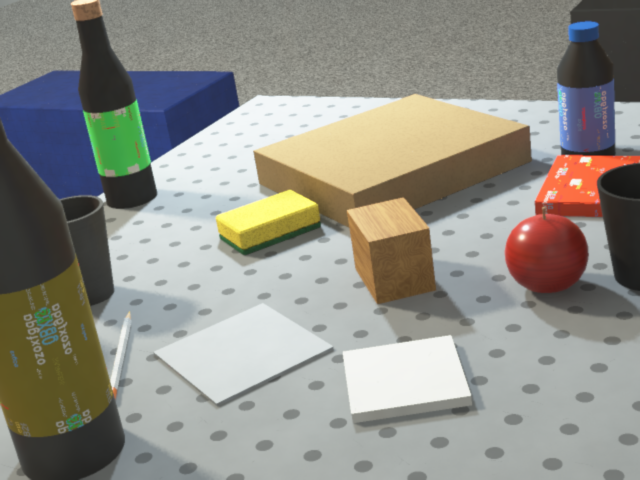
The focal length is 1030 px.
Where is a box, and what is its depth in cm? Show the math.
Position in the image: (394, 156)
Endpoints: (296, 192), (506, 119)
Span in pixels = sqrt((506 - 296)**2 + (192 - 119)**2) = 222 px
Actual span ~ 24.6 cm
Depth = focal length * actual span / span in pixels = 1030 * 24.6 / 222 = 114.1 cm
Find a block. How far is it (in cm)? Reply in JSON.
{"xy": [392, 250], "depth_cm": 86.5}
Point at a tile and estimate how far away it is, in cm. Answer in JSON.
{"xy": [242, 353], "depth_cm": 83.4}
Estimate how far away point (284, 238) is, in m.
1.026
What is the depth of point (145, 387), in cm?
81.3
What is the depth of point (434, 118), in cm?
117.1
